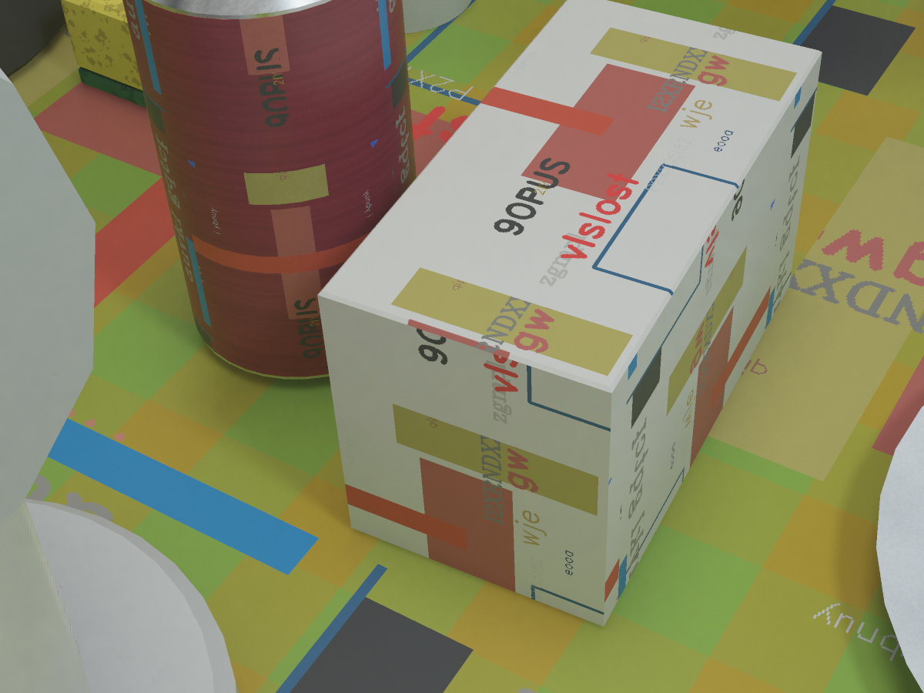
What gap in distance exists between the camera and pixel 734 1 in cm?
55.3

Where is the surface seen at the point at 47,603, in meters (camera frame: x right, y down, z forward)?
(-0.075, 0.047, 0.284)

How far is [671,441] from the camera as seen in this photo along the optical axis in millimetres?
370

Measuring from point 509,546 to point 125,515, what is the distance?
102 mm

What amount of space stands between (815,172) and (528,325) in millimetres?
192

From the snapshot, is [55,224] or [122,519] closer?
[55,224]

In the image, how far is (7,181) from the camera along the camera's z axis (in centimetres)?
18.2

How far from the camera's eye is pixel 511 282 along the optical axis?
1.091ft

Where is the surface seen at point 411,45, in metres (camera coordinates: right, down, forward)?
(-0.017, -0.104, 0.541)

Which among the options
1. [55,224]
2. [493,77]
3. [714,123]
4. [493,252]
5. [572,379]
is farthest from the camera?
[493,77]

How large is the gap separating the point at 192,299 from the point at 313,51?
99 millimetres

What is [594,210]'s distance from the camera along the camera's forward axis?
0.349 m

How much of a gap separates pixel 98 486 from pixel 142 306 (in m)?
0.068

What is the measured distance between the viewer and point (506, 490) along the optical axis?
1.140 feet

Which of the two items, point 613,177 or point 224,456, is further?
point 224,456

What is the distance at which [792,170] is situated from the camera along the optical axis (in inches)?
15.79

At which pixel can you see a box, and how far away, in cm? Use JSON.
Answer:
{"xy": [570, 299], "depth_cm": 32.8}

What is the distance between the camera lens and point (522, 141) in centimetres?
36.8
